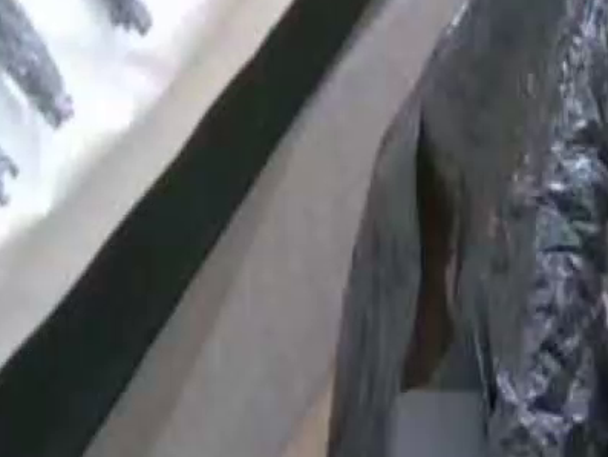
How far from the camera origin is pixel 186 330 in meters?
0.49

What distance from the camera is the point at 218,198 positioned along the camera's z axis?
0.48 m

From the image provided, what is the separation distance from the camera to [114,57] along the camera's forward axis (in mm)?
324

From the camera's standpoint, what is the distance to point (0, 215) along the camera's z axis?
28.1 cm

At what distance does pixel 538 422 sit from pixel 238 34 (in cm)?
34.1

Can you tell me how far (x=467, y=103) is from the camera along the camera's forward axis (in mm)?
141

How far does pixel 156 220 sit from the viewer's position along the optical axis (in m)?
0.43

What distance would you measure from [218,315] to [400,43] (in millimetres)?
244

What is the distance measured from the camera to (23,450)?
0.37 m

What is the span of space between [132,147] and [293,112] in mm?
199

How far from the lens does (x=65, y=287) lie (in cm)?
35.9

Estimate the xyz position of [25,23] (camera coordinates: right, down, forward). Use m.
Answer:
(-0.094, -0.051, 0.289)

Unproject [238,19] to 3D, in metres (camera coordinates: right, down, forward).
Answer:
(-0.031, -0.078, 0.405)

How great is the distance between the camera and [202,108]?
0.41m

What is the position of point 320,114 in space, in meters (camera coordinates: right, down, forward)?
(0.014, -0.061, 0.571)
